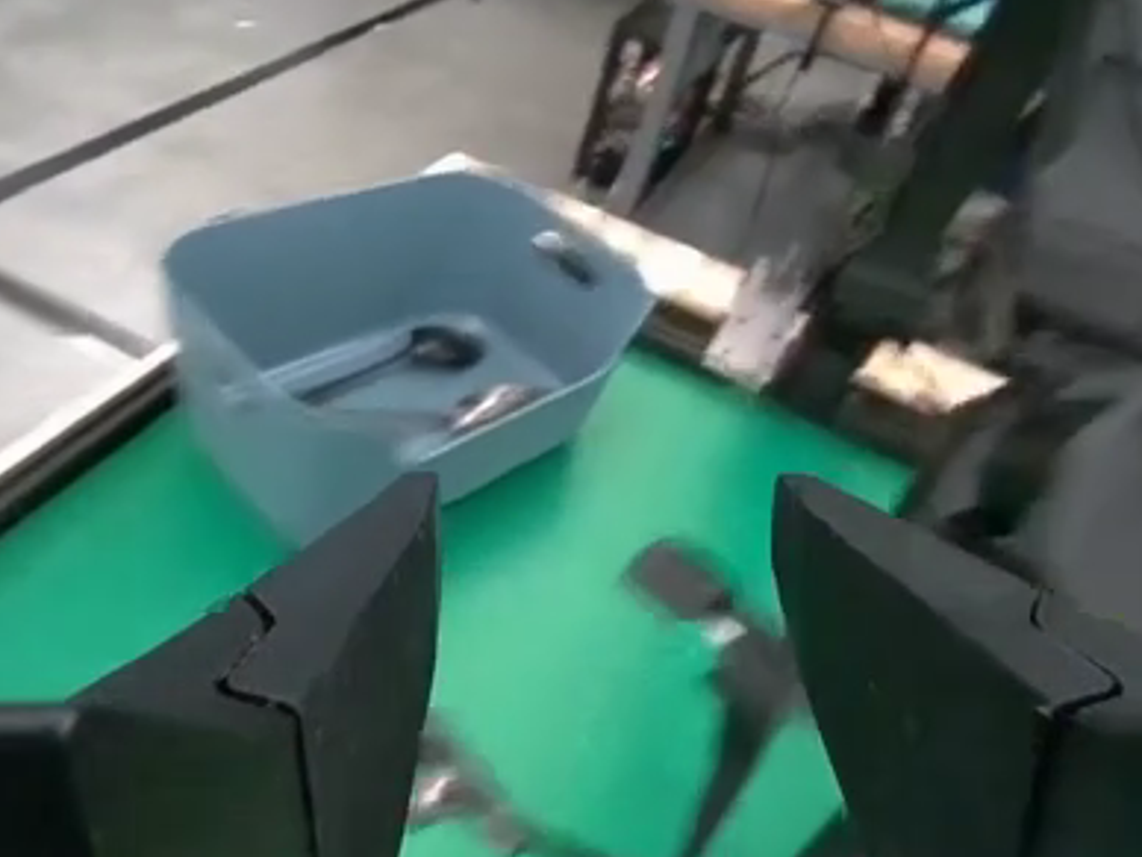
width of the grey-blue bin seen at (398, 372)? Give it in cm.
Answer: It's about 28.6cm across.
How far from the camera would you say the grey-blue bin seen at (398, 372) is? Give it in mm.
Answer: About 652mm from the camera.
